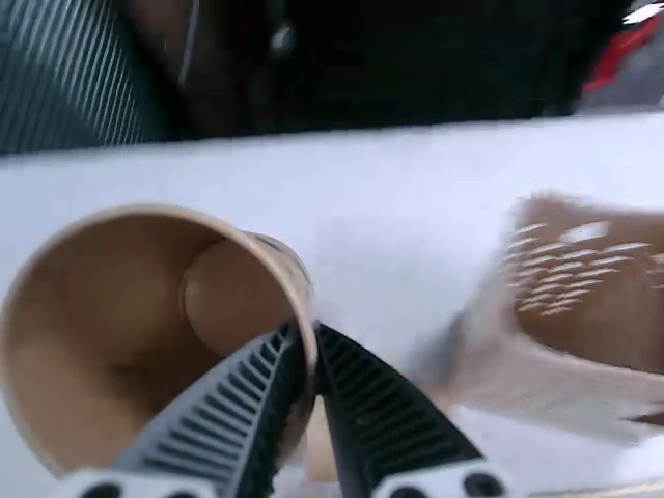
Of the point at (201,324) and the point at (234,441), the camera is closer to the point at (234,441).
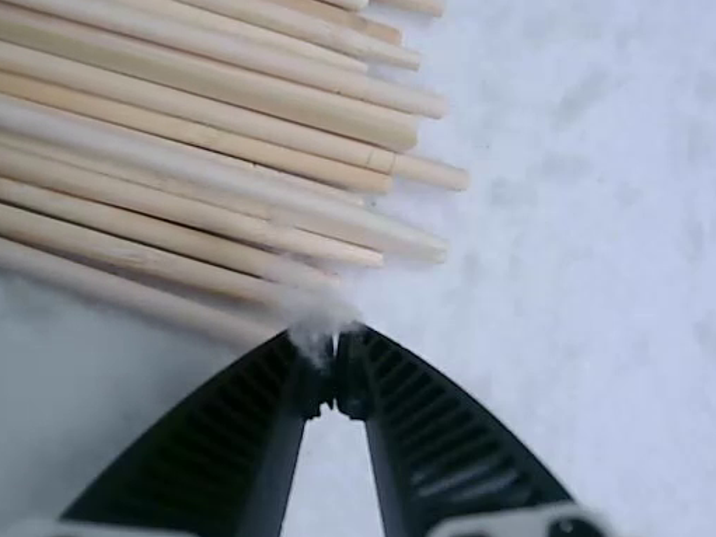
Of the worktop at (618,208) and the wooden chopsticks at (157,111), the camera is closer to the wooden chopsticks.
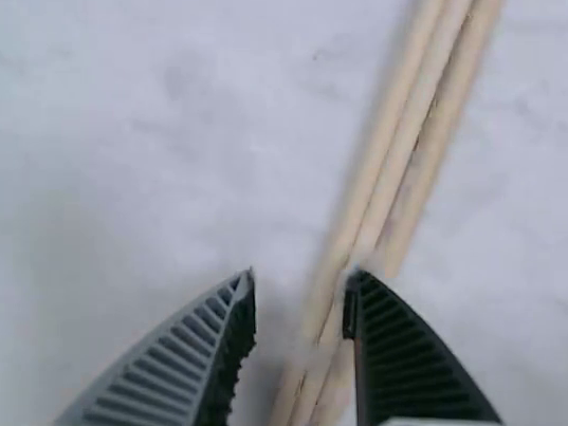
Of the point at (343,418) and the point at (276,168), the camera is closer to the point at (276,168).
